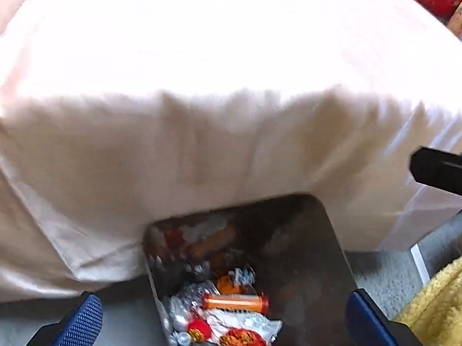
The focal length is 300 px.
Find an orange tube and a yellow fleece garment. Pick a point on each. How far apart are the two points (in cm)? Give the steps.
Orange tube: at (235, 302), depth ≈ 44.0 cm
Yellow fleece garment: at (444, 309), depth ≈ 25.1 cm
Offset across the image ≈ 22.7 cm
Depth offset = 44.0 - 25.1 = 18.9 cm
Total distance = sqrt(offset across the image^2 + depth offset^2) = sqrt(22.7^2 + 18.9^2) = 29.5 cm
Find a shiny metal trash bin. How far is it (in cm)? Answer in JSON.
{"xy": [317, 285], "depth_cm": 34.0}
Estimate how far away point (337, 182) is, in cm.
28.1
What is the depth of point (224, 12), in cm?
18.9
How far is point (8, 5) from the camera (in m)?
0.158
